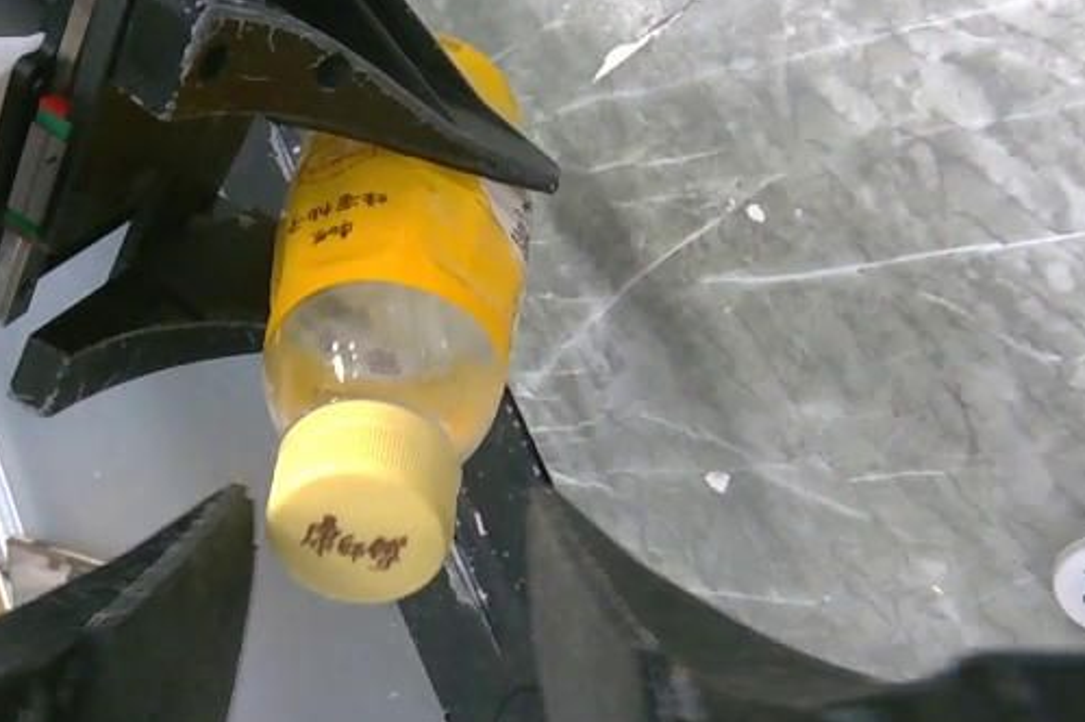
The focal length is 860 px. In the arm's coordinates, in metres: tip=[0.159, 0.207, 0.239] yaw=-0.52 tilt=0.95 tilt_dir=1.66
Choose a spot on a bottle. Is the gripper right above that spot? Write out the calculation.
Bottle: at (401, 253)
Going straight down, the gripper lands at: (389, 502)
Offset right in the picture ≈ -0.012 m
Offset up in the picture ≈ 0.043 m
Picture right, in the arm's axes = (cos(yaw), sin(yaw)) = (cos(-0.52), sin(-0.52)) = (0.868, -0.497)
Picture up, in the arm's axes = (-sin(yaw), cos(yaw)) = (0.497, 0.868)
Move = offset right × picture right + offset up × picture up = -0.012 × (0.868, -0.497) + 0.043 × (0.497, 0.868) = (0.011, 0.043) m
New position = tip + move = (0.159, 0.207) + (0.011, 0.043) = (0.170, 0.250) m
Distance to move = √(0.011² + 0.043²) = 0.044 m
Lined up (within 0.02 m)? 0.044 ≥ 0.02, so no
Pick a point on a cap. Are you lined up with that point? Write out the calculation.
Cap: at (368, 475)
Going straight down, the gripper lands at: (389, 502)
Offset right in the picture ≈ 0.012 m (measured parallel to the ground, though from here the point appears left of the landing spot)
Offset up in the picture ≈ 0.011 m
Picture right, in the arm's axes = (cos(yaw), sin(yaw)) = (cos(-0.52), sin(-0.52)) = (0.868, -0.497)
Picture up, in the arm's axes = (-sin(yaw), cos(yaw)) = (0.497, 0.868)
Move = offset right × picture right + offset up × picture up = 0.012 × (0.868, -0.497) + 0.011 × (0.497, 0.868) = (0.016, 0.004) m
New position = tip + move = (0.159, 0.207) + (0.016, 0.004) = (0.175, 0.211) m
Distance to move = √(0.016² + 0.004²) = 0.016 m
Lined up (within 0.02 m)? 0.016 < 0.02, so yes
